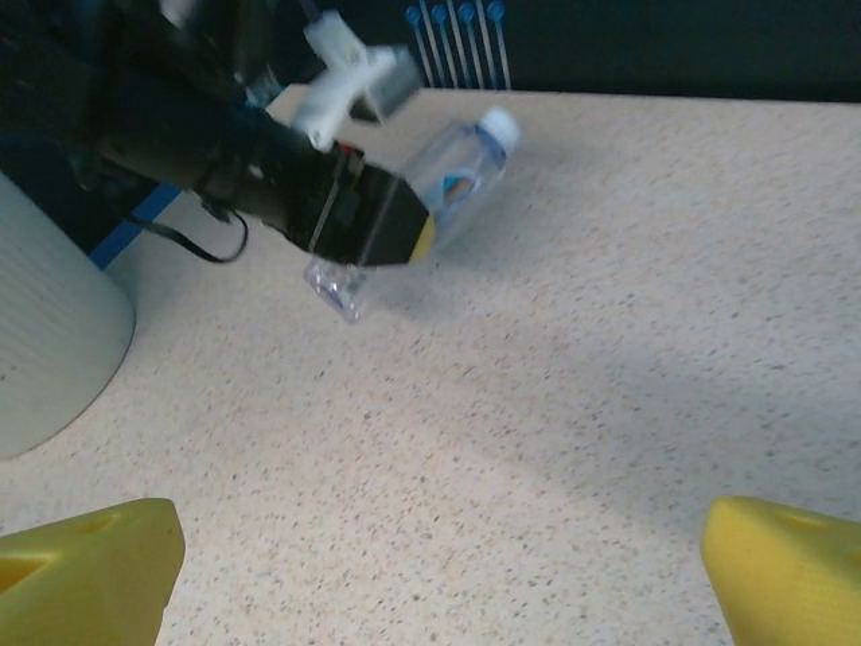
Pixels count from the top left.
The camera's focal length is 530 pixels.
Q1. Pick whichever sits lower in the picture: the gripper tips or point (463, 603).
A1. point (463, 603)

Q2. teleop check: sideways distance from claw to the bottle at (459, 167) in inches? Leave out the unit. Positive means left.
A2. -0.6

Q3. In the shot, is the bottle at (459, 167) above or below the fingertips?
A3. above

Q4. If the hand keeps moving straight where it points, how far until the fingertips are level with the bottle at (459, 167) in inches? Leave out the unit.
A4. 12.3

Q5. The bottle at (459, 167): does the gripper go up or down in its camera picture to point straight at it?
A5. up

